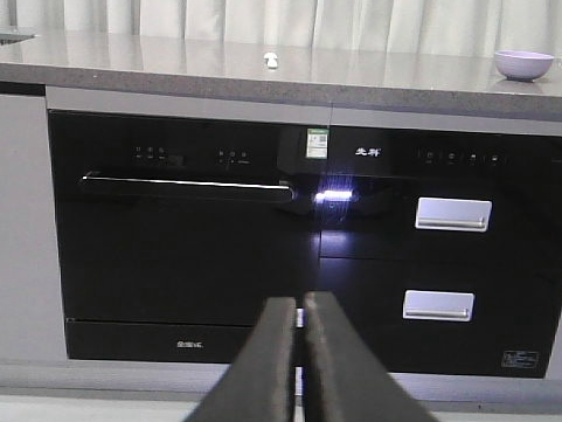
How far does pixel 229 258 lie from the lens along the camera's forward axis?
133.2 centimetres

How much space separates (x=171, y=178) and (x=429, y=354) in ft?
2.478

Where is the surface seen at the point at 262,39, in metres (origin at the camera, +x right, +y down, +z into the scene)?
(-0.057, -0.524, 1.764)

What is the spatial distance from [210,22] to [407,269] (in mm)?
945

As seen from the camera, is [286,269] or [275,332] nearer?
[275,332]

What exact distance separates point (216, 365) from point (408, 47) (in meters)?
1.069

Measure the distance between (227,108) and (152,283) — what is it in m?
0.448

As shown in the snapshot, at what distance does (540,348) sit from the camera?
143.0 cm

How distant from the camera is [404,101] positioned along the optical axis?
117.5 centimetres

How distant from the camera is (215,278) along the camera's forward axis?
53.20 inches

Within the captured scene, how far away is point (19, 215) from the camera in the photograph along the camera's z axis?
50.59 inches

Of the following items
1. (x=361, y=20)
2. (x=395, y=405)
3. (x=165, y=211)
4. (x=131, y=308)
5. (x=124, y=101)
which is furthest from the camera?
(x=361, y=20)

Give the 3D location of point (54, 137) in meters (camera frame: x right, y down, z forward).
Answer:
(-0.468, -0.153, 1.218)

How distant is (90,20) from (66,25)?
0.073m

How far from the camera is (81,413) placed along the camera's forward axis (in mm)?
1423

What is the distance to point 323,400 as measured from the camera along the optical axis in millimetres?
91

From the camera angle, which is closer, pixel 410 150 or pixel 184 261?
pixel 410 150

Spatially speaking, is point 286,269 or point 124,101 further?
point 286,269

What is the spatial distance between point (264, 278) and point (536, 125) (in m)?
0.679

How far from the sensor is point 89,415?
1.416 m

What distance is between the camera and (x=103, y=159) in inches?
48.77

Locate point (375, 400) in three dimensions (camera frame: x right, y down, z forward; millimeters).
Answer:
(13, 26, 81)

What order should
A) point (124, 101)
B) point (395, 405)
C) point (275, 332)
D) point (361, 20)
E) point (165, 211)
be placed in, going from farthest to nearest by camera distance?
point (361, 20)
point (165, 211)
point (124, 101)
point (275, 332)
point (395, 405)
